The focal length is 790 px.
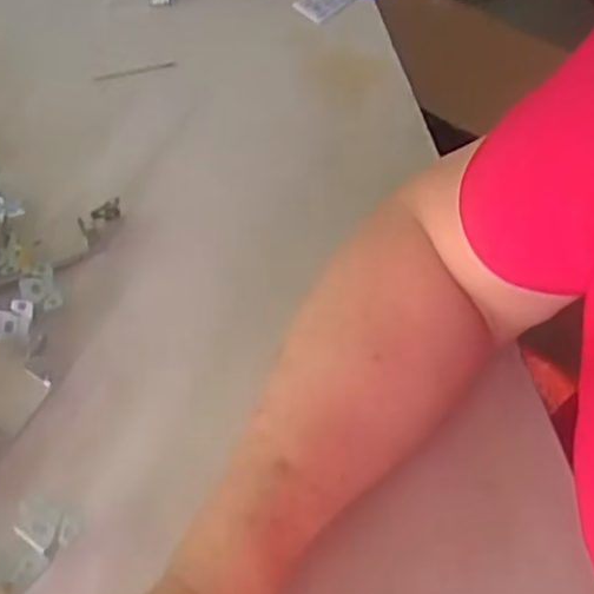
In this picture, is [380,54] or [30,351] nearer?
[30,351]

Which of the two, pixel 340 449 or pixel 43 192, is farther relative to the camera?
pixel 43 192

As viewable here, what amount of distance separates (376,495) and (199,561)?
0.10 meters

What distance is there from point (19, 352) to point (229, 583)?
7.93 inches

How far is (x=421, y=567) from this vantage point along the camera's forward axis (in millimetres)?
377

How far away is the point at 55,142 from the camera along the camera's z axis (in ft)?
1.81

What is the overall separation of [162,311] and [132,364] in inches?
1.67

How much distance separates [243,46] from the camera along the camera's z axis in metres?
0.59

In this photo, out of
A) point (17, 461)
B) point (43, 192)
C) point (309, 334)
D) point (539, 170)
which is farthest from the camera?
point (43, 192)

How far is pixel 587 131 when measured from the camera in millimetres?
298

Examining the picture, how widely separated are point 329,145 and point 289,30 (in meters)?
0.11

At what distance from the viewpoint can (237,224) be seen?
51.3 cm

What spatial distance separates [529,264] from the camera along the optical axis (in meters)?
0.34

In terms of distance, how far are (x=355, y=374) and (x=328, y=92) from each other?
29.5 centimetres

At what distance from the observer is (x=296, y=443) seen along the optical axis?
1.123 feet

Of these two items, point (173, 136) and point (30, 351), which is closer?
point (30, 351)

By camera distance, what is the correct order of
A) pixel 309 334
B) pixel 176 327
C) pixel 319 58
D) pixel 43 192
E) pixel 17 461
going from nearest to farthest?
1. pixel 309 334
2. pixel 17 461
3. pixel 176 327
4. pixel 43 192
5. pixel 319 58

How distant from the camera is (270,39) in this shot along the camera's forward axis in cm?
59.1

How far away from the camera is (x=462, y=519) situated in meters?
0.39

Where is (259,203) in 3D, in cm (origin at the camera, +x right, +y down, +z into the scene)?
(-2.5, -6.3, 52.7)

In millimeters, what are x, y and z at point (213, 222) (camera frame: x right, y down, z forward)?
(-53, -48, 510)

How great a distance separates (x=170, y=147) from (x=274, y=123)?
0.08 meters

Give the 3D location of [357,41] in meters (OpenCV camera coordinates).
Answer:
(0.048, -0.201, 0.610)
